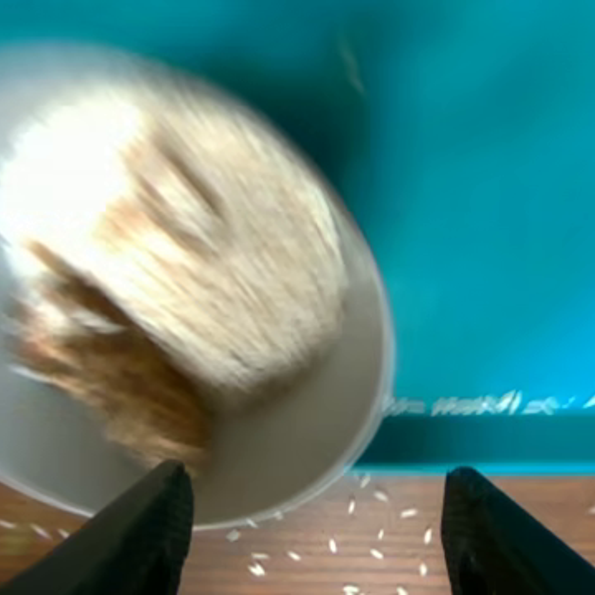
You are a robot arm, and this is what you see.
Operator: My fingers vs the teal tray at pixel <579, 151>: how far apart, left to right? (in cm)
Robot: 7.0 cm right
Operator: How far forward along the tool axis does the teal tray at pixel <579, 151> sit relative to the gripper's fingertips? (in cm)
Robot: ~7.5 cm
